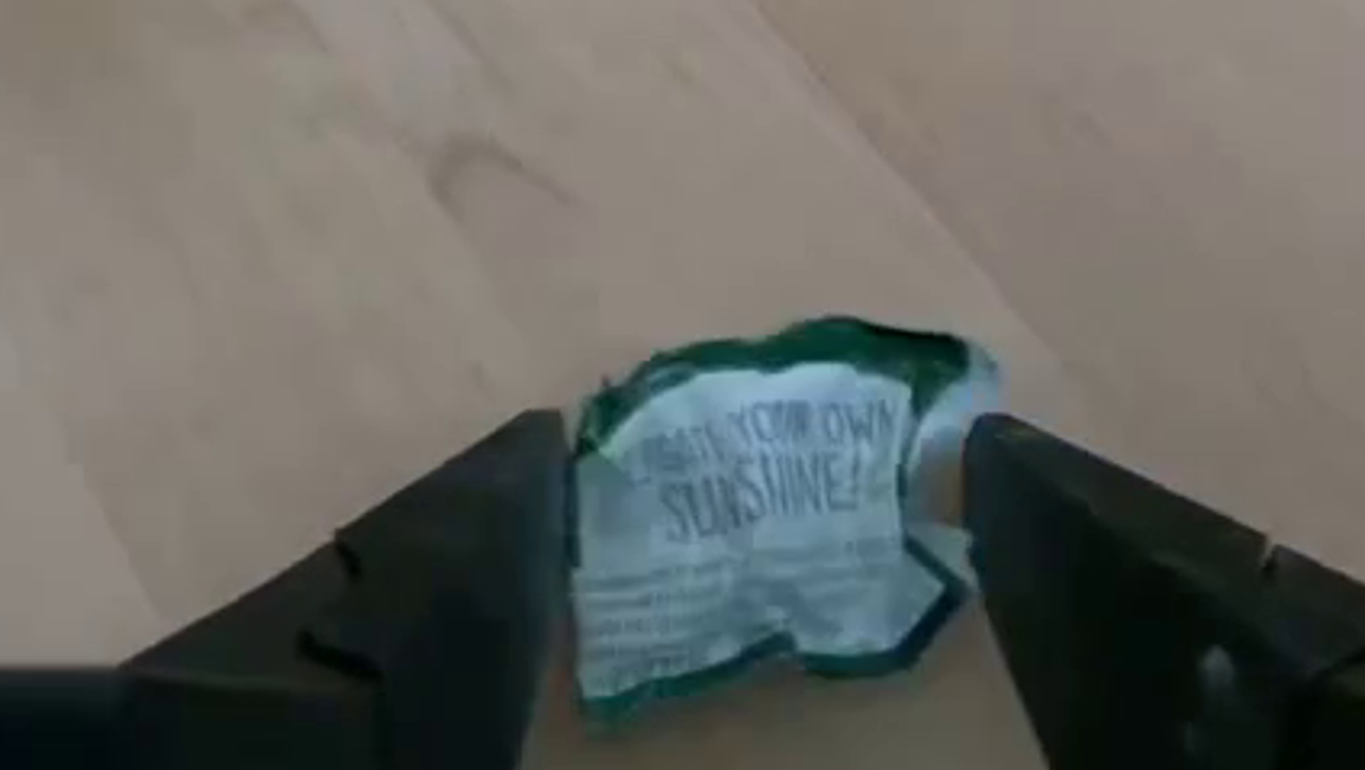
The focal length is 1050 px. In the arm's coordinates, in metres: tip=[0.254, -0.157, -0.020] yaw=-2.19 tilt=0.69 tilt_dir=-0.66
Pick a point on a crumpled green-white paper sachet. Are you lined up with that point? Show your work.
Crumpled green-white paper sachet: pixel (767, 510)
Where the gripper would land if lowered straight down: (755, 453)
Offset right in the picture ≈ -0.001 m
Offset up in the picture ≈ -0.008 m
Picture right, in the arm's axes = (cos(yaw), sin(yaw)) = (cos(-2.19), sin(-2.19)) = (-0.580, -0.814)
Picture up, in the arm's axes = (-sin(yaw), cos(yaw)) = (0.814, -0.580)
Move = offset right × picture right + offset up × picture up = -0.001 × (-0.580, -0.814) + (-0.008) × (0.814, -0.580) = (-0.006, 0.005) m
Target = tip + move = (0.254, -0.157) + (-0.006, 0.005) = (0.248, -0.152) m
Length of the move = √((-0.006)² + 0.005²) = 0.008 m
Lined up (within 0.02 m)? 0.008 < 0.02, so yes
